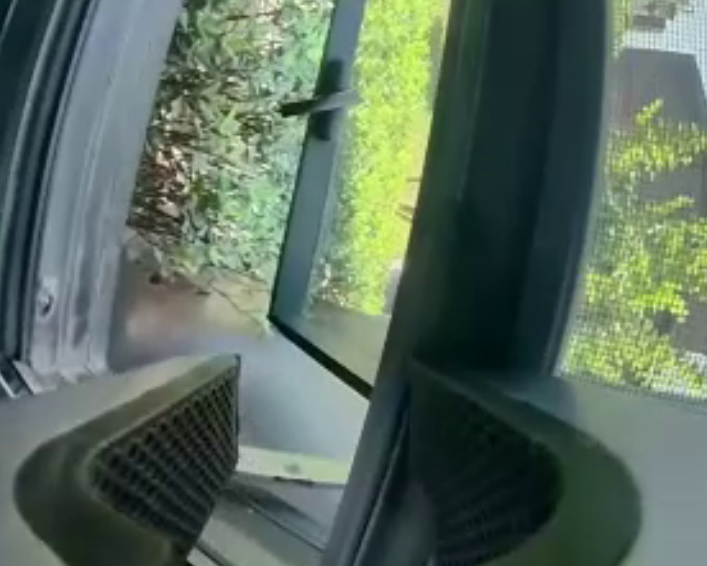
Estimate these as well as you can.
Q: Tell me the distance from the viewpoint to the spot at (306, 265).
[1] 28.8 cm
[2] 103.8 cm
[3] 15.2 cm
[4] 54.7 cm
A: 4
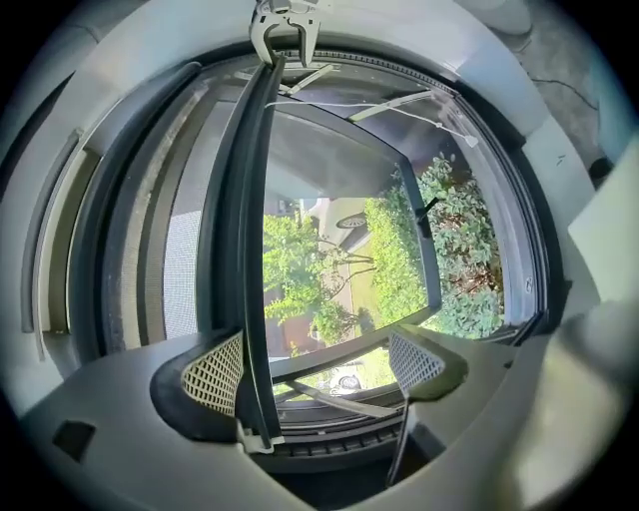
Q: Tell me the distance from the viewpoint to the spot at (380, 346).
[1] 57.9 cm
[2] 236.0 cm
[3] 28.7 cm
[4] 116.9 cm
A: 3
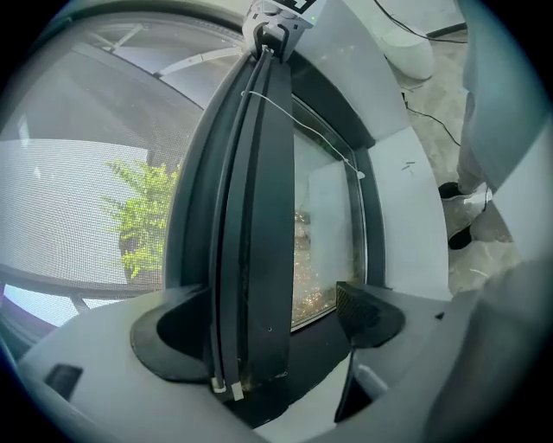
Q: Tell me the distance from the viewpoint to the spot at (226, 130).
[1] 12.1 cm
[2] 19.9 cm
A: 1
